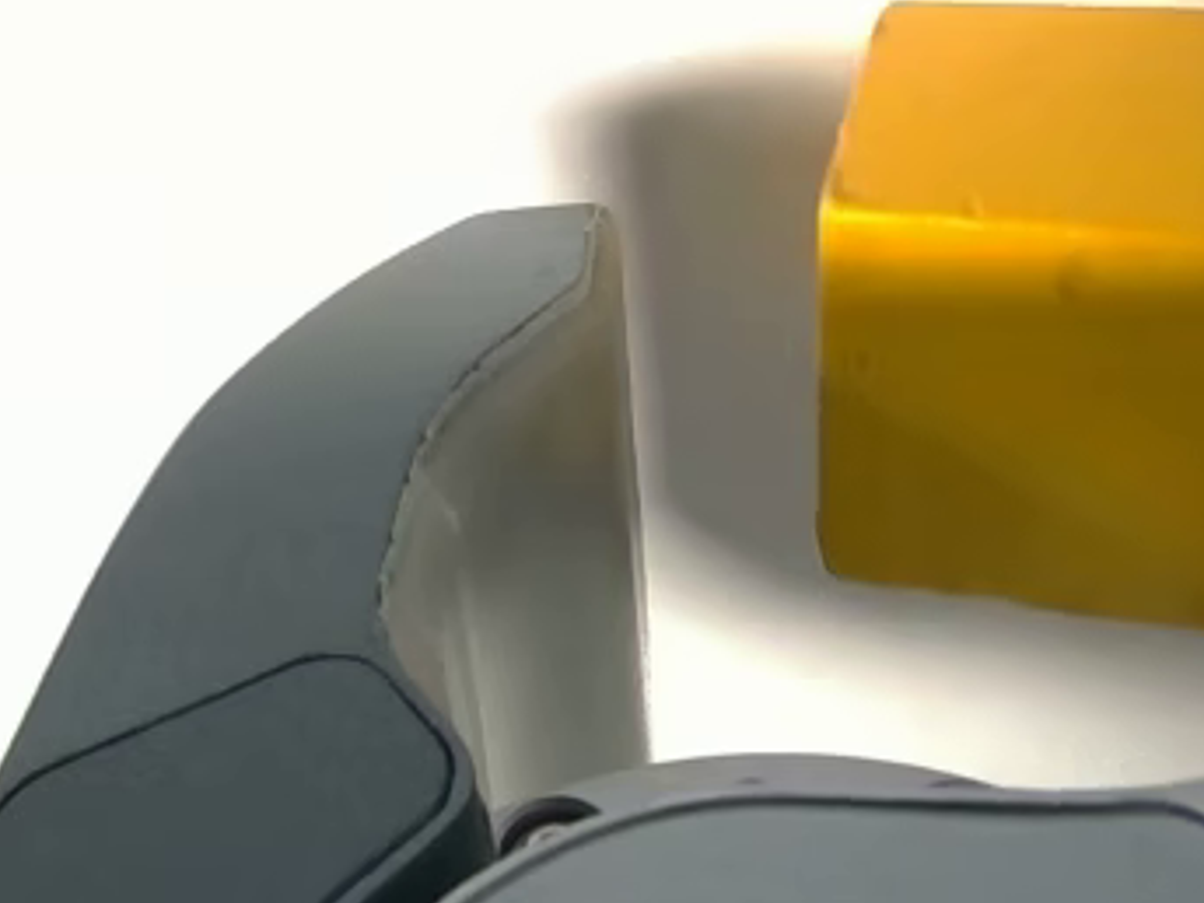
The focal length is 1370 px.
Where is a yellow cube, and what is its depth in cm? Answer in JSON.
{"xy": [1090, 323], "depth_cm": 10.0}
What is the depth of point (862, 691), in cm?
19.6
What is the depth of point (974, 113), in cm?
11.2
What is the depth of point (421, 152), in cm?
16.2
